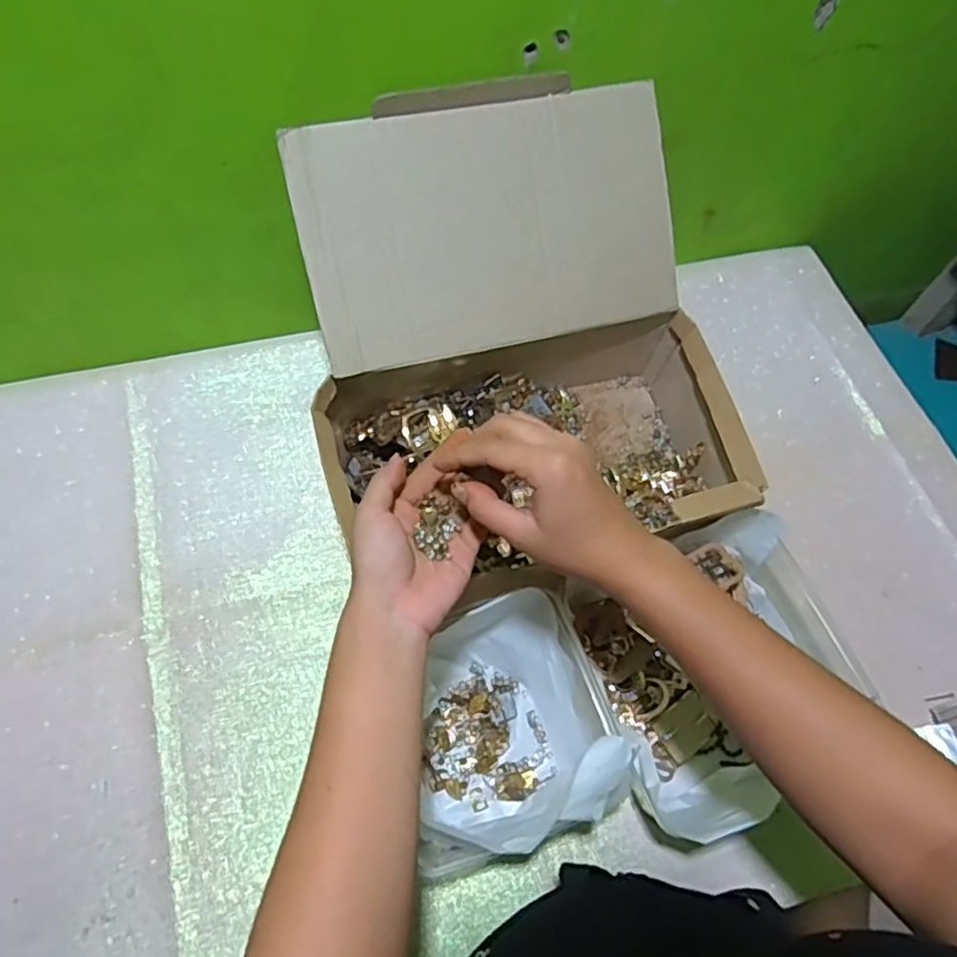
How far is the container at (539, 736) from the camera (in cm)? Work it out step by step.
Edge pixels: (524, 588), (524, 856)
Real span ~ 19.4 cm
Apparent span = 856 - 588 = 268 px
Focal length ~ 670 px
Depth = focal length * real span / apparent span = 670 * 19.4 / 268 = 48.5 cm
